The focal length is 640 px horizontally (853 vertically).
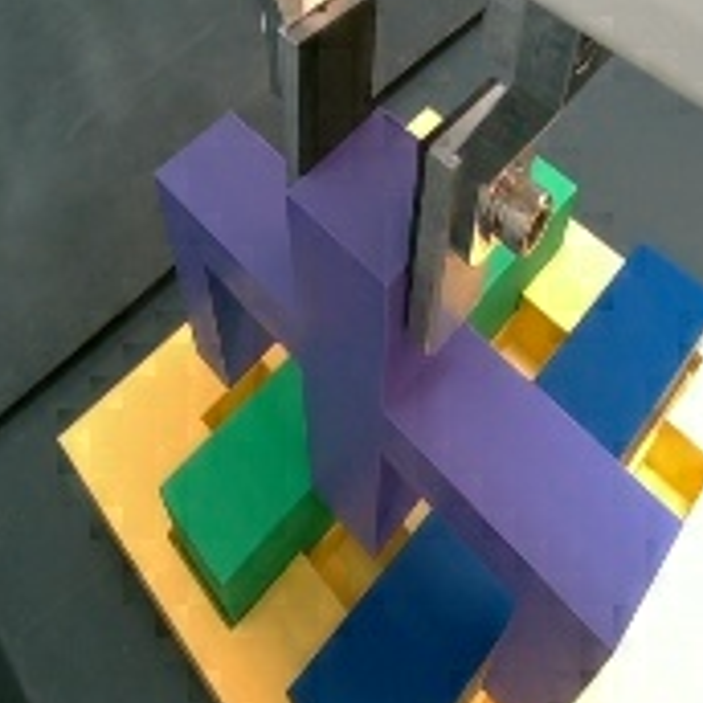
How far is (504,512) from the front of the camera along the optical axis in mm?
148

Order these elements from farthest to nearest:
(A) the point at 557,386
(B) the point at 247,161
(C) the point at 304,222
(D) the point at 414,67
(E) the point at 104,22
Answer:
(D) the point at 414,67, (E) the point at 104,22, (A) the point at 557,386, (B) the point at 247,161, (C) the point at 304,222

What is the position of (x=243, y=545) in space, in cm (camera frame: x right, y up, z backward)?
(-3.5, -4.8, -20.8)

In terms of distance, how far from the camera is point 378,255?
138 millimetres

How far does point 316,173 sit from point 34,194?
0.237m

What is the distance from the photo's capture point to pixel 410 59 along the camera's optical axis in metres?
0.453

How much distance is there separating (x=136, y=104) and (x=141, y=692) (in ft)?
0.758

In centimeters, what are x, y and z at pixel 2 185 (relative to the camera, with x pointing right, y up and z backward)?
(-17.6, 6.3, -32.0)

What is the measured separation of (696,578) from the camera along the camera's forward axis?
0.750 feet

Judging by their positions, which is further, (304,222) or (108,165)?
(108,165)

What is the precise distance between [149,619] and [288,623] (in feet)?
0.293

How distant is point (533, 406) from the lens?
0.161 meters

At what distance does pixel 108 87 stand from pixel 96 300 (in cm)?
8.7

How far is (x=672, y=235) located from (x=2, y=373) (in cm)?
38.1

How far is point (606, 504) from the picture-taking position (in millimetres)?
149

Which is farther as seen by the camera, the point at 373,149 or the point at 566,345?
the point at 566,345

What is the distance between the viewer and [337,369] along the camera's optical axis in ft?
0.553

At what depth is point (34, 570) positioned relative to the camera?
0.289 metres

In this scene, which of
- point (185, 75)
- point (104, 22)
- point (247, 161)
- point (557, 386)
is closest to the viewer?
point (247, 161)

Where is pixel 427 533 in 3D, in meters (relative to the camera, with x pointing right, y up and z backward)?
(0.024, -0.043, -0.199)

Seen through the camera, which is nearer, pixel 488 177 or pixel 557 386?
pixel 488 177

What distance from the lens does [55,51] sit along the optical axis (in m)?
0.332

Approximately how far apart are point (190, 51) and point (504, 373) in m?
0.277
